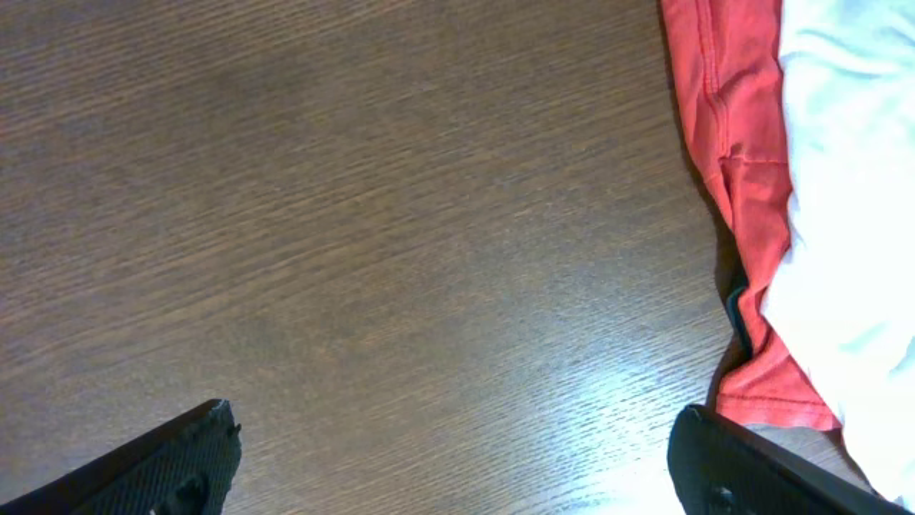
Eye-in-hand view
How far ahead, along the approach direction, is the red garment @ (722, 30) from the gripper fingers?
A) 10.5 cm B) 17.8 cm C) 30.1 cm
B
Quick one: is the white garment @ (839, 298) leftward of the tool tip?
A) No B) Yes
A
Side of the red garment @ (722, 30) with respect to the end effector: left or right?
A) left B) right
B
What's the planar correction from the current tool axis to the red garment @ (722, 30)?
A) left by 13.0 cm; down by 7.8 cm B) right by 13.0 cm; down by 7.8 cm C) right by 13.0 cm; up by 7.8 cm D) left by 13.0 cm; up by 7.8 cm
C
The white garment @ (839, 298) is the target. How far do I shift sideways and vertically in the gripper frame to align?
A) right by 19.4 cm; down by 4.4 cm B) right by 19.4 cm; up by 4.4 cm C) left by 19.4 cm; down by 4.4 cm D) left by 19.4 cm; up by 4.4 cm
A
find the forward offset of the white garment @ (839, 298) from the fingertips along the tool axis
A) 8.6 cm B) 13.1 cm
B
